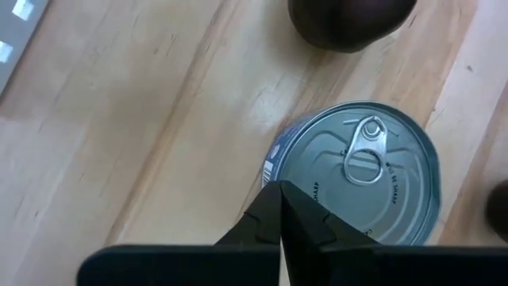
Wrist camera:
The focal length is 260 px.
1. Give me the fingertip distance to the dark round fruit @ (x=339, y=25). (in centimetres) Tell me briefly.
Something like 7.2 cm.
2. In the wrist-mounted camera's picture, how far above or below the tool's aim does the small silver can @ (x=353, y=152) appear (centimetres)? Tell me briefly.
1.1 cm up.
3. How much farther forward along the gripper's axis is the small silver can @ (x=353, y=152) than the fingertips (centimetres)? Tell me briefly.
About 1.6 cm, forward only.
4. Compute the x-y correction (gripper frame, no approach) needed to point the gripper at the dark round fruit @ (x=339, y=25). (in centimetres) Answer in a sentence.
Move the gripper 2.3 cm right and 6.6 cm up.
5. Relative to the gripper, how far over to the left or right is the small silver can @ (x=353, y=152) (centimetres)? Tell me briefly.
Probably 3.6 cm right.
